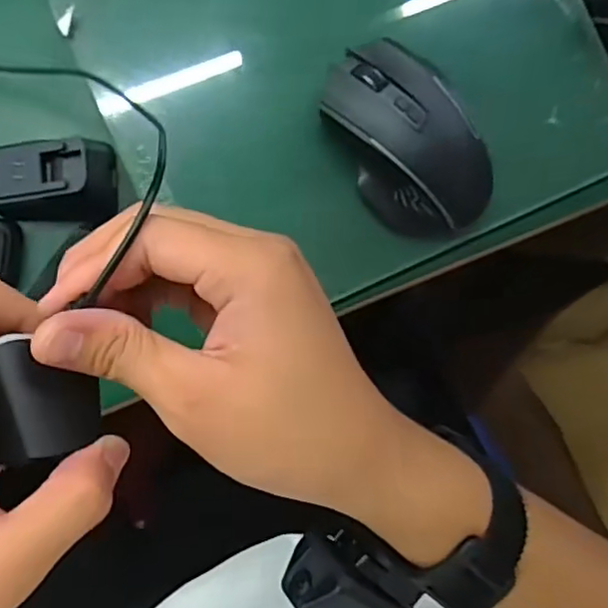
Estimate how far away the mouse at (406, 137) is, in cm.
35.6
